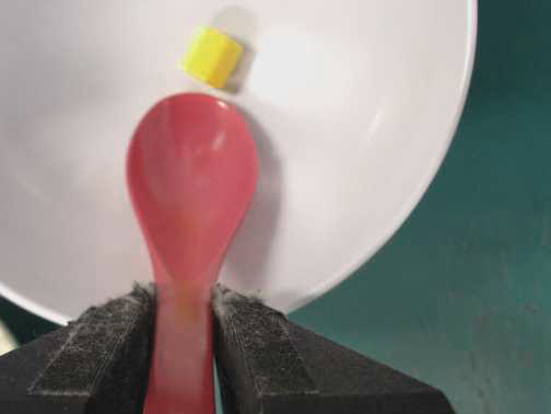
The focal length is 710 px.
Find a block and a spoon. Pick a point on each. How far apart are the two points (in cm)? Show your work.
Block: at (214, 54), depth ≈ 19.9 cm
Spoon: at (189, 185), depth ≈ 19.1 cm
Gap across the image ≈ 3.8 cm
Depth gap = 19.9 − 19.1 = 0.8 cm
Total distance = √(gap across the image² + depth gap²) = √(3.8² + 0.8²) = 3.9 cm
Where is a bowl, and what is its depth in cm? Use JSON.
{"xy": [16, 133], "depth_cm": 20.7}
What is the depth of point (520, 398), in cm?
22.9
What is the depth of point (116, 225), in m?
0.21
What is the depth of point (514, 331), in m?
0.23
